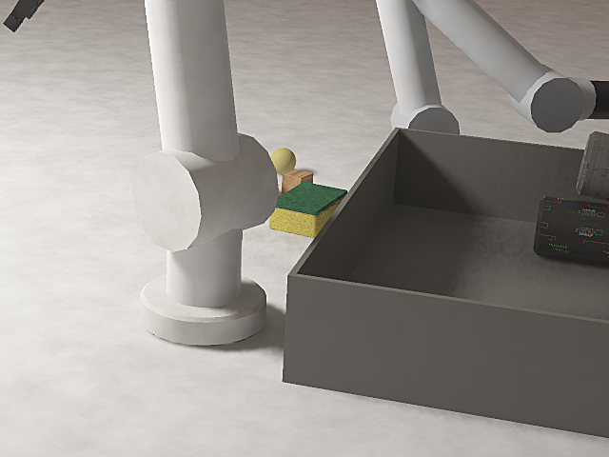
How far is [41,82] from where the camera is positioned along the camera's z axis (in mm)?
2315

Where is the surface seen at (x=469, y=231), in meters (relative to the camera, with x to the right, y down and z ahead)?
(0.235, 0.005, 1.611)

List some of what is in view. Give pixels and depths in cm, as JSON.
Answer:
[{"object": "ball", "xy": [284, 160], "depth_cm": 179.8}]

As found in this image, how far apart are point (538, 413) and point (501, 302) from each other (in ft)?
0.952

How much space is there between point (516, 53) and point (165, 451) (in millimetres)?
908

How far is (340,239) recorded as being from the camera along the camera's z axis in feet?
4.384

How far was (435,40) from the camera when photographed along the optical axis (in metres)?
2.956

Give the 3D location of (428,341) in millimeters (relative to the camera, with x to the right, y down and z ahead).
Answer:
(122, 111, 1114)

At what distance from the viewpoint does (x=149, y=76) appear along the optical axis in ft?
7.910

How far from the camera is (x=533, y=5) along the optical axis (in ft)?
11.785

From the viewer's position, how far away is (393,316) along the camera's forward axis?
1.115 m

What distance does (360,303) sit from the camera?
1.119 m

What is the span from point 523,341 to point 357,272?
1.283 feet

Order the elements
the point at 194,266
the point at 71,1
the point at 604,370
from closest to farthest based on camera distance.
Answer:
the point at 604,370
the point at 194,266
the point at 71,1

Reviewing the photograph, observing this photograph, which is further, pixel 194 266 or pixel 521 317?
pixel 194 266

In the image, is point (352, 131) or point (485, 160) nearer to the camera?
point (485, 160)

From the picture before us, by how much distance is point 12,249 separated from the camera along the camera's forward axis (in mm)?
1468

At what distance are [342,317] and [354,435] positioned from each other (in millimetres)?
120
